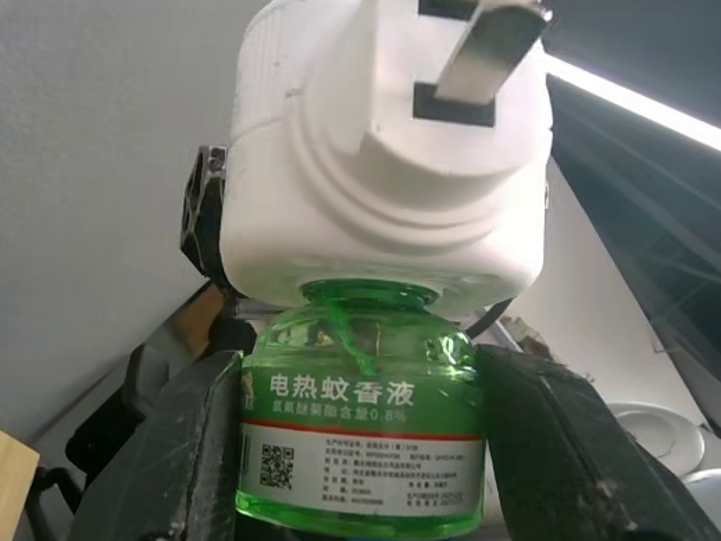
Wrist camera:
Prompt: What does the green liquid bottle measure across in cm? A rough figure will do.
Response: approximately 4 centimetres

Prompt: If I'm looking through this camera, how far away is the green liquid bottle in cm? A rough figure will do.
Response: approximately 8 centimetres

